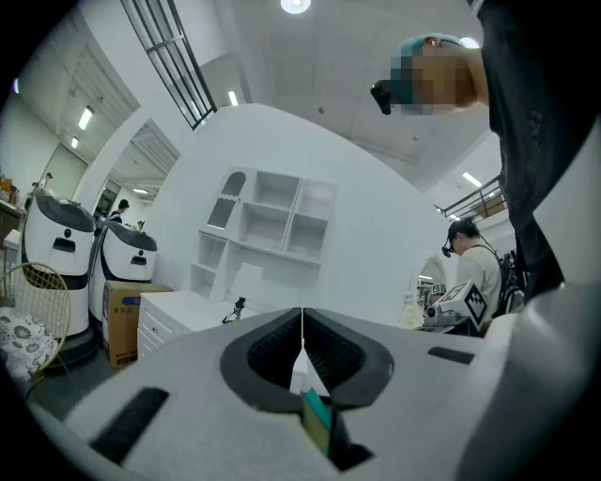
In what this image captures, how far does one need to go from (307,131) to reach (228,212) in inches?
61.36

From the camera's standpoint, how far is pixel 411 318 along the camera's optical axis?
101.8 centimetres

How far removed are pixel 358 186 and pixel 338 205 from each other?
34.7cm

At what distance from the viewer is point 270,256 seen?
1193mm

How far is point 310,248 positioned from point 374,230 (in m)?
0.650

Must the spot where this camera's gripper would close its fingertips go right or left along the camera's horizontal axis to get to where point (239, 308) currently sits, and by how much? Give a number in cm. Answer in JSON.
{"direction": "left", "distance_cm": 34.4}

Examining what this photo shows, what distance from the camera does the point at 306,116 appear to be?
3880 mm

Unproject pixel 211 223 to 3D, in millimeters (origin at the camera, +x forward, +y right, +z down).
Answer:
(1010, -703, -127)

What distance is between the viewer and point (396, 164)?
420.6 cm

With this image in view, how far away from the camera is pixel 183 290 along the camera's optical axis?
0.891 m

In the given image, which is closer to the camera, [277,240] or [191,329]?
[191,329]

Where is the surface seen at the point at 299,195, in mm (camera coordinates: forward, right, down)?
(1077, -14, -338)

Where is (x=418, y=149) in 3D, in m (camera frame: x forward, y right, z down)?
(3.733, 4.228, -3.226)

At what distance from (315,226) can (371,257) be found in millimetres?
583

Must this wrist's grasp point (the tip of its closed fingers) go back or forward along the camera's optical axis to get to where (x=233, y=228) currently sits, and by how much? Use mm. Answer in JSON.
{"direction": "forward", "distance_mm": 889}

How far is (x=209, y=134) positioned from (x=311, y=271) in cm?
247.3

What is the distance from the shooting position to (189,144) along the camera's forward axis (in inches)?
65.19

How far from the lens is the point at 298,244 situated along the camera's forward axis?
122.2 centimetres

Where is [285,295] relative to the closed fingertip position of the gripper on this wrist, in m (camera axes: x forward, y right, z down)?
(1.005, -0.138, 0.409)

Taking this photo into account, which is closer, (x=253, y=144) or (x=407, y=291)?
(x=407, y=291)

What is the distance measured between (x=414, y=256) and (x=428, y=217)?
0.574 meters

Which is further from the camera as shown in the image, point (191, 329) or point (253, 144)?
point (253, 144)

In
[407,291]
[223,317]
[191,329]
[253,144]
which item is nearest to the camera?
[191,329]

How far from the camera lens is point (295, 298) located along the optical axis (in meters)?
1.110

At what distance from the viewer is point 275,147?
1.556 metres

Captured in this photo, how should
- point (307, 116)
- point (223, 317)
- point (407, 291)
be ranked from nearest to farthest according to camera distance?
point (223, 317) → point (407, 291) → point (307, 116)

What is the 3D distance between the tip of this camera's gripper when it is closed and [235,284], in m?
0.713
